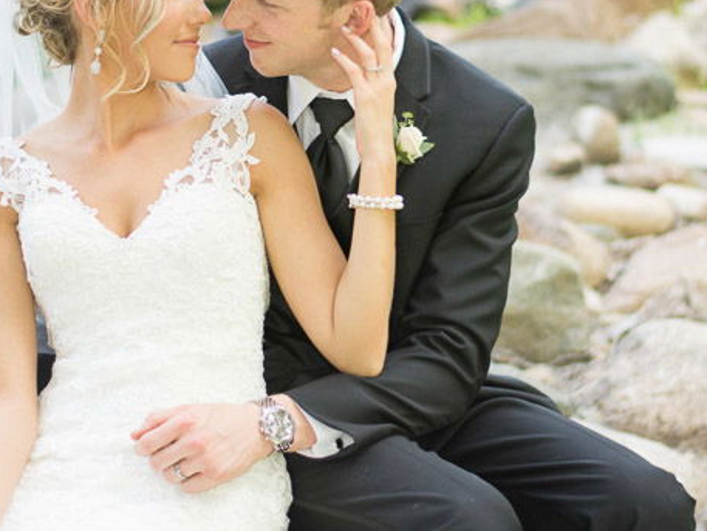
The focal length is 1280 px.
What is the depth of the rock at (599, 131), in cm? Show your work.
Opposite edges: (596, 105), (596, 164)
True span: about 33.2 cm
Apparent span = 164 - 105 = 59 px
Depth = focal length * true span / apparent span = 1280 * 33.2 / 59 = 720.3 cm
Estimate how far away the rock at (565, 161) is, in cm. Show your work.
Opposite edges: (546, 160), (586, 160)
True span: about 22.0 cm
Apparent span = 586 - 546 = 40 px
Depth = focal length * true span / apparent span = 1280 * 22.0 / 40 = 704.0 cm
